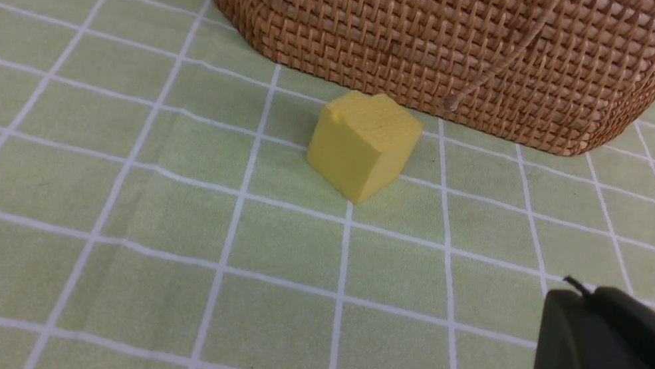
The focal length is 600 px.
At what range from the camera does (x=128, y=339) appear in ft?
0.653

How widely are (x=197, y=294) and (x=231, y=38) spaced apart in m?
0.169

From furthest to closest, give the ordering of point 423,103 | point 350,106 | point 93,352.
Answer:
point 423,103, point 350,106, point 93,352

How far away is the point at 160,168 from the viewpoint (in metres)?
0.253

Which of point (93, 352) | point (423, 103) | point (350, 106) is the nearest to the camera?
point (93, 352)

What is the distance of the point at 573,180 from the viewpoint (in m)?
0.357

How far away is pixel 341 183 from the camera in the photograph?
274 millimetres

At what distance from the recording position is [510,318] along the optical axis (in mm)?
262

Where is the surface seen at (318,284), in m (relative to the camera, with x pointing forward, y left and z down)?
(0.239, 0.004, 0.040)

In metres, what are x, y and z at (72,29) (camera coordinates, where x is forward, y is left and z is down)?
(0.293, 0.122, -0.074)

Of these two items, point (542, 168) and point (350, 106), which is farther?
point (542, 168)

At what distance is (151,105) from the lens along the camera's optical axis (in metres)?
0.276

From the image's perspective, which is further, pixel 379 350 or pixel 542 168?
pixel 542 168

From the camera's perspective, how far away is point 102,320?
0.658 feet

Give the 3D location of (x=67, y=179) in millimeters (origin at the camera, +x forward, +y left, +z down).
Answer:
(234, 99, -2)

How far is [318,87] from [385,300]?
0.447 ft

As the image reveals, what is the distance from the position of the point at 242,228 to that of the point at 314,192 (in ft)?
0.136

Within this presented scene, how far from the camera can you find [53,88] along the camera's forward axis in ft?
0.864

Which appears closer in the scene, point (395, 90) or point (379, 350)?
point (379, 350)

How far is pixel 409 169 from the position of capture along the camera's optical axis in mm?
308

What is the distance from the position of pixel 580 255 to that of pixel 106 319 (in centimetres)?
23.1

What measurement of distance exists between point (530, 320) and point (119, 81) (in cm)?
21.5

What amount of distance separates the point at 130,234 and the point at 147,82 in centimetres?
9.0
